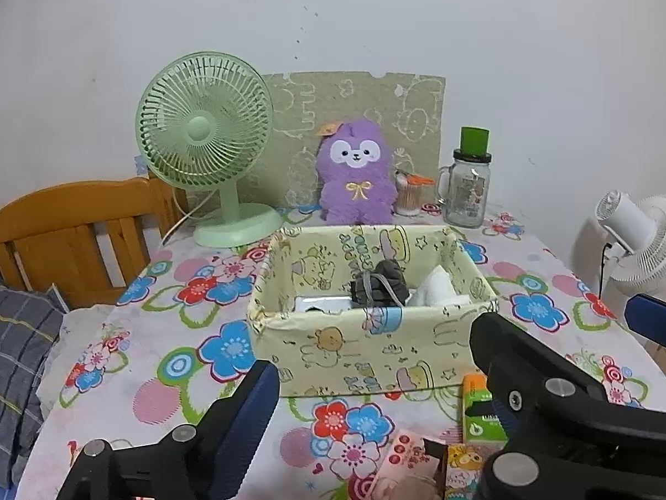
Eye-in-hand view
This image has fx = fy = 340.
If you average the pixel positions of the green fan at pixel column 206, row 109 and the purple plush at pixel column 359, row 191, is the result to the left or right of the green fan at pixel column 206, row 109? Right.
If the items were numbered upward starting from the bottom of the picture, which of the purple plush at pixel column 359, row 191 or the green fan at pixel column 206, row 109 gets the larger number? The green fan.
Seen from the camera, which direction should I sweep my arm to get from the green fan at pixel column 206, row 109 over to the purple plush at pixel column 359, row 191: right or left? Right.
